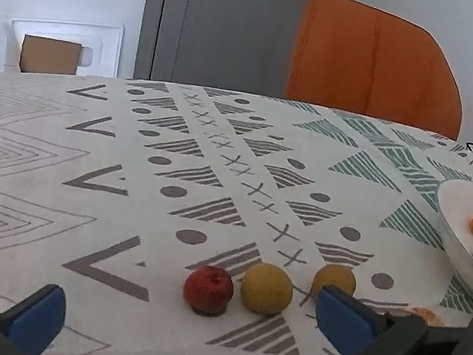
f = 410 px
Question: From where this photo was taken, how far away is the red fruit at (207, 290)?
Answer: The estimated depth of the red fruit at (207, 290) from the camera is 0.194 metres.

Question: how wide the red fruit at (207, 290) is?
Answer: Edge to edge, the red fruit at (207, 290) spans 0.024 metres.

